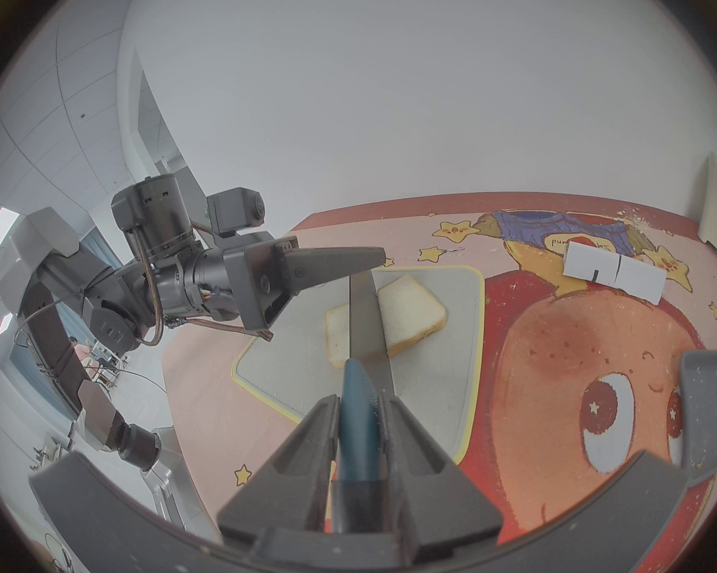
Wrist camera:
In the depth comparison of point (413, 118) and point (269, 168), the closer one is point (413, 118).
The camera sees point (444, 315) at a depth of 162 millimeters.
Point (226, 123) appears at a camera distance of 537 millimeters.
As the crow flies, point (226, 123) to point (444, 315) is 903 millimeters.
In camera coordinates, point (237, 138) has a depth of 569 millimeters.
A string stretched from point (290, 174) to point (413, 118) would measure 408 millimeters.
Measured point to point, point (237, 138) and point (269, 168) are 193 millimeters apart.
